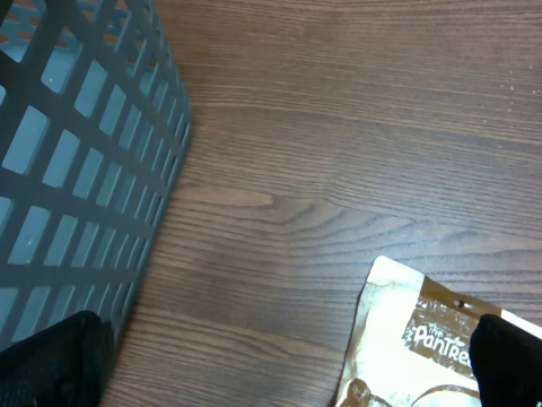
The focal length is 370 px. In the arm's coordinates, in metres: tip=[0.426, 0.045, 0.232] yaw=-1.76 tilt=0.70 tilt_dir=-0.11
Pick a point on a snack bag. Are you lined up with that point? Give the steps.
Snack bag: pixel (407, 369)
Spot straight below the gripper: (296, 307)
Error right in the image ≈ 0.092 m
Error up in the image ≈ -0.048 m
Image right, in the arm's axes = (cos(yaw), sin(yaw)) = (cos(-1.76), sin(-1.76)) = (-0.188, -0.982)
Image up, in the arm's axes = (-sin(yaw), cos(yaw)) = (0.982, -0.188)
Move = error right · image right + error up · image up = 0.092 · (-0.188, -0.982) + (-0.048) · (0.982, -0.188) = (-0.064, -0.081) m
Target = tip + move = (0.426, 0.045) + (-0.064, -0.081) = (0.362, -0.036) m
Distance to move = √((-0.064)² + (-0.081)²) = 0.103 m
Lined up (within 0.02 m)? 0.103 ≥ 0.02, so no
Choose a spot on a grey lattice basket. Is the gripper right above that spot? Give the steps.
Grey lattice basket: pixel (55, 113)
Spot straight below the gripper: (296, 307)
Error right in the image ≈ -0.104 m
Error up in the image ≈ 0.088 m
Image right, in the arm's axes = (cos(yaw), sin(yaw)) = (cos(-1.76), sin(-1.76)) = (-0.188, -0.982)
Image up, in the arm's axes = (-sin(yaw), cos(yaw)) = (0.982, -0.188)
Move = error right · image right + error up · image up = -0.104 · (-0.188, -0.982) + 0.088 · (0.982, -0.188) = (0.106, 0.086) m
Target = tip + move = (0.426, 0.045) + (0.106, 0.086) = (0.532, 0.131) m
Distance to move = √(0.106² + 0.086²) = 0.136 m
Lined up (within 0.02 m)? 0.136 ≥ 0.02, so no
